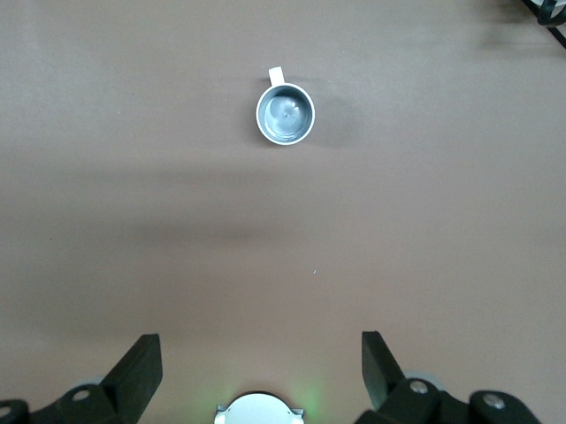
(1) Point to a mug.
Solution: 286,113
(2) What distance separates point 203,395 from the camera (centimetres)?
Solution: That's 72.3 centimeters.
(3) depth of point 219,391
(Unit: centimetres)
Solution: Somewhere near 72.0 centimeters.
